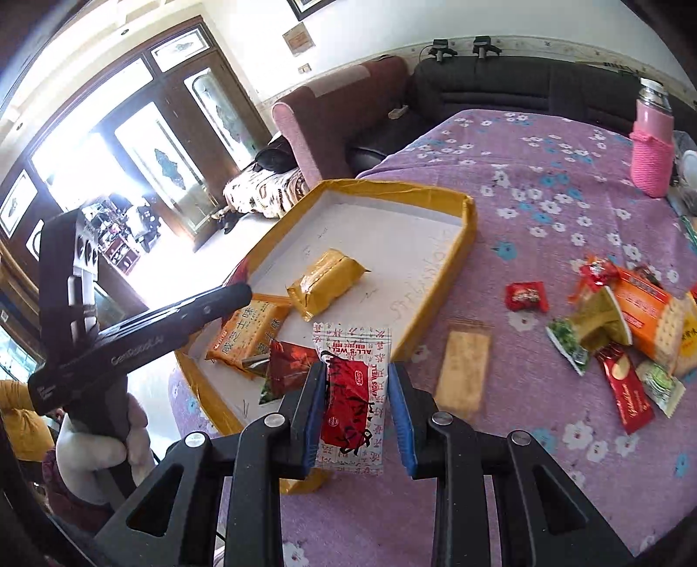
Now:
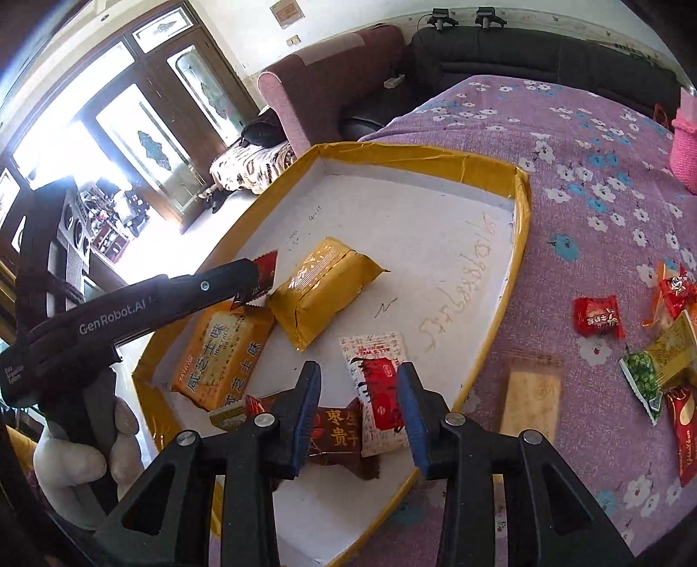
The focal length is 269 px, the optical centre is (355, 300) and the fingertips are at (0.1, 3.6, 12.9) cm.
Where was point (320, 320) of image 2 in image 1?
[323, 303]
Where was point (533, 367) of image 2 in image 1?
[468, 329]
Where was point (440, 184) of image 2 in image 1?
[413, 210]
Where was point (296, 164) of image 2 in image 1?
[307, 196]
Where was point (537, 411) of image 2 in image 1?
[470, 357]
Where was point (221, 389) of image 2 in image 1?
[249, 350]
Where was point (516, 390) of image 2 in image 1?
[454, 344]
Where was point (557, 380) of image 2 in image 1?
[487, 337]
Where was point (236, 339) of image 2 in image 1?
[262, 317]
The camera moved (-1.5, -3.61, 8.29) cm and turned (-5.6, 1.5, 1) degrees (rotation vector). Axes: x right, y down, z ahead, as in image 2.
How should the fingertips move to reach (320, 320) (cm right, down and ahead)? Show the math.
In image 1: (323, 303)
Lens distortion: small
With the camera's turn undone = (323, 303) rotated by (5.6, -1.5, -1) degrees = (316, 277)
Shift in y = 277 - 320 = -43 px
Pixels from centre = 277 - 300 = -23 px
Depth = (focal length * move down - pixels from centre * move ahead) / shift = (269 * (-3.61) - (-23) * 8.29) / (-43) = (-971.09 - (-190.67)) / (-43) = -780.42 / (-43) = 18.1 cm
Right of the camera = (x - centre x) * depth / focal length = (320 - 355) * 18.1 / 269 = -2.4 cm
Down from the camera = (y - centre y) * depth / focal length = (320 - 300) * 18.1 / 269 = 1.3 cm
Offset = (right, down, depth) - fingertips = (-2.4, 1.3, 18.1) - (0.1, 3.6, 12.9) = (-2.5, -2.3, 5.2) cm
Would closing now pinch that exact spot? no
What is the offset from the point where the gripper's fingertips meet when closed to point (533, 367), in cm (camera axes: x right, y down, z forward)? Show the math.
In image 1: (468, 329)
Lens distortion: too large to triangulate
Estimated depth: about 12.4 cm
Right of the camera: about 10.1 cm
Down from the camera: about 3.8 cm
Offset = (right, down, depth) - fingertips = (10.1, 3.8, 12.4) - (0.1, 3.6, 12.9) = (10.0, 0.2, -0.5) cm
Would closing now pinch that exact spot? no
